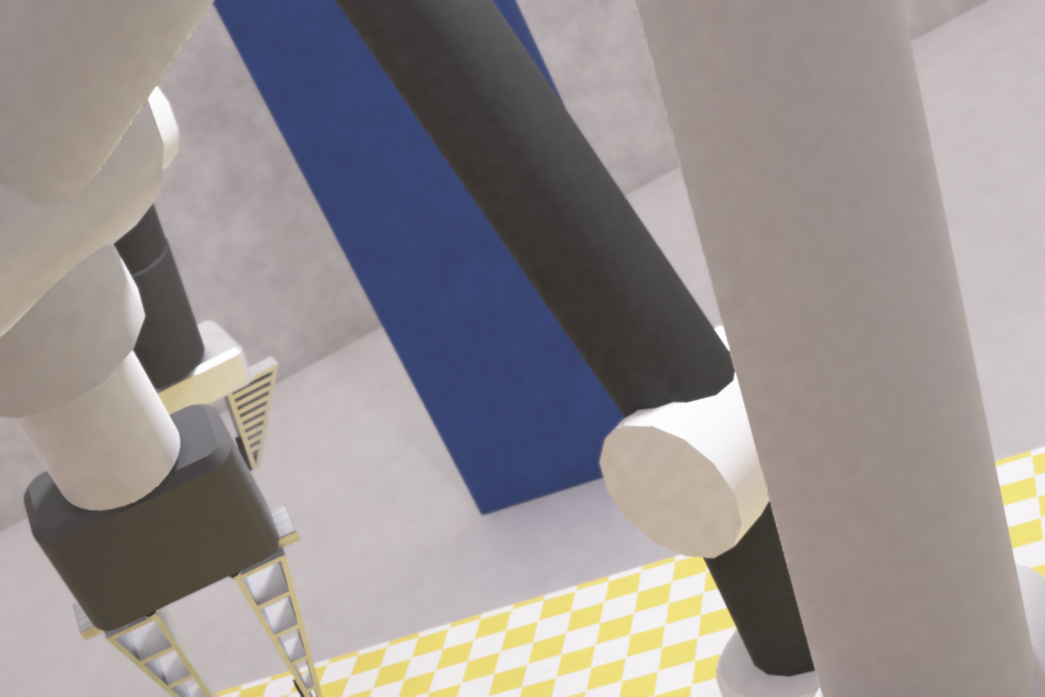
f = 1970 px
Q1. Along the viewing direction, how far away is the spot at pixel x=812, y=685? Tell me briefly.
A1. 0.905 meters, roughly.

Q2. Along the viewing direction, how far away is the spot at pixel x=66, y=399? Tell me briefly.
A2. 0.629 meters, roughly.

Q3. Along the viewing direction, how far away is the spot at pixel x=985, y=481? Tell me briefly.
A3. 0.576 meters, roughly.

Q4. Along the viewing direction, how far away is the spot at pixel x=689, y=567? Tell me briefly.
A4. 1.115 meters, roughly.

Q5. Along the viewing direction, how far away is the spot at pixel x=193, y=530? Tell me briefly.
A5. 0.705 meters, roughly.

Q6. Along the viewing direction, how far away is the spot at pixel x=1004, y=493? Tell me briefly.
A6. 1.042 meters, roughly.

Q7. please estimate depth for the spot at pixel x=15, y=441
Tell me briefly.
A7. I'd estimate 3.677 meters.

